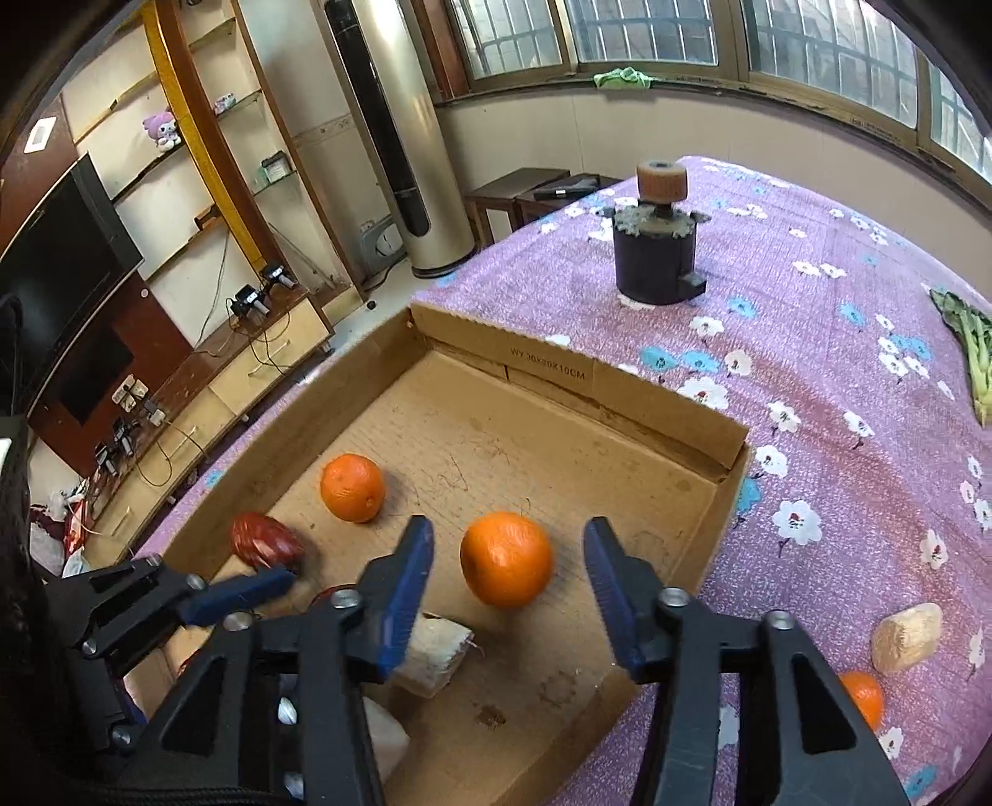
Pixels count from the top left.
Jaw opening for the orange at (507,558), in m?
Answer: 0.032 m
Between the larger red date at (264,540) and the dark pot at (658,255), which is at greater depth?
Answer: the dark pot
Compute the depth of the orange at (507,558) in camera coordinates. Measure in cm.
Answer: 11.9 cm
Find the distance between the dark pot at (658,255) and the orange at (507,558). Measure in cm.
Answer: 19.8 cm
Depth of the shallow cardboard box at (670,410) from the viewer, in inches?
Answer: 5.7 in
